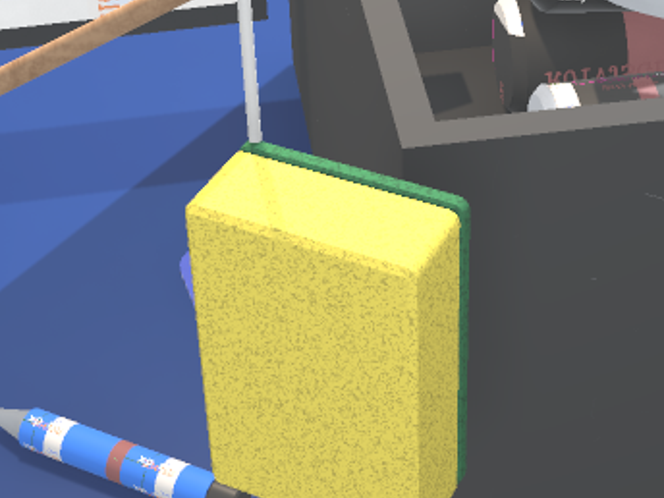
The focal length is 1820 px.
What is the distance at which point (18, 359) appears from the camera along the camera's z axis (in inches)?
31.95

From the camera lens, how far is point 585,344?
60.3 centimetres

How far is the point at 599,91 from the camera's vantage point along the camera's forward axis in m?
0.83

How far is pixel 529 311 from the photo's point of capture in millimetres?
591

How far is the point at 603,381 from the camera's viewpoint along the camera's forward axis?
0.61 m

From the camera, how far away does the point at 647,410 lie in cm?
62.5

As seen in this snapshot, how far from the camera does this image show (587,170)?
1.831ft

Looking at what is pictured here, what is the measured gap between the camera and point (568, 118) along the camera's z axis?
0.55 meters

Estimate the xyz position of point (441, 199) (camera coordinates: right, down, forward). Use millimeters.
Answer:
(31, -14, 518)

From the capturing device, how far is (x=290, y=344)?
533mm
